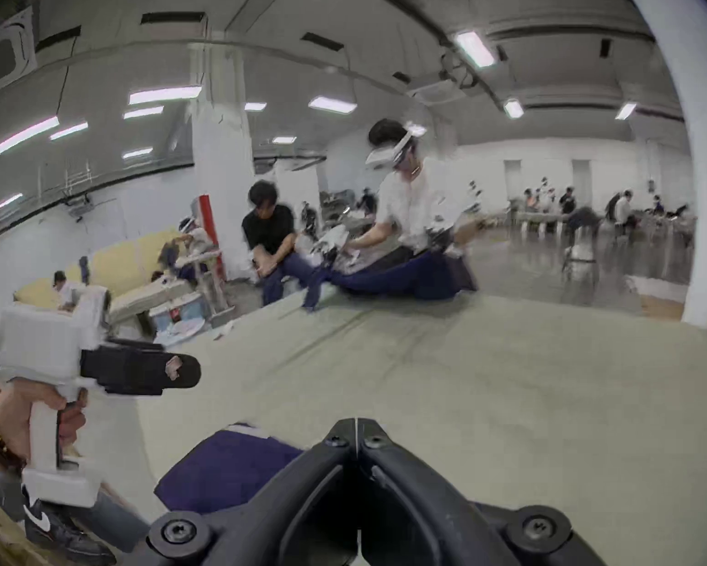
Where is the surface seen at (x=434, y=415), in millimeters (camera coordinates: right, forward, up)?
(150, 425, -243)

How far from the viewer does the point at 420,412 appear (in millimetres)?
442

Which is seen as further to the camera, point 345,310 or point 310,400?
point 345,310

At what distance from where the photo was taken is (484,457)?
1.014ft

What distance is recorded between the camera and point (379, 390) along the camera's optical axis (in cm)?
52.7

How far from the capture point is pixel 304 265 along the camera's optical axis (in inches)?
75.57

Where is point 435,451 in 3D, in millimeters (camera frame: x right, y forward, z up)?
(133, 347, -269)

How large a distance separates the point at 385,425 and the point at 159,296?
10.732 feet

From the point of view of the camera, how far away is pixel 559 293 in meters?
2.033

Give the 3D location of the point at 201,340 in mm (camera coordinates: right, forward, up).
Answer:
(-633, 950, -225)

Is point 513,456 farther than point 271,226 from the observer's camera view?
No

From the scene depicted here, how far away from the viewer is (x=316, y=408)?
1.627ft

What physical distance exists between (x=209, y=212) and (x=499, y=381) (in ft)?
15.744

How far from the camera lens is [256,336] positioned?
908 millimetres

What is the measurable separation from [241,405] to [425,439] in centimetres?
42.0

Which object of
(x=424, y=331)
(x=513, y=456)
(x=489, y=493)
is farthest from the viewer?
(x=424, y=331)

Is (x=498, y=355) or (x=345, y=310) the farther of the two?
(x=345, y=310)

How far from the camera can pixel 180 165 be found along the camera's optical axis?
21.440 feet

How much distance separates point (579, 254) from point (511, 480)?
2930 millimetres

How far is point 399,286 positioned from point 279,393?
0.631 metres

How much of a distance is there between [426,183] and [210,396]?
1247 mm

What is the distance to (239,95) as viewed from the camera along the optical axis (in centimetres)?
378.7

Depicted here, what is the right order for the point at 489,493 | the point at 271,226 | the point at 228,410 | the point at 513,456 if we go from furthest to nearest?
the point at 271,226
the point at 228,410
the point at 513,456
the point at 489,493
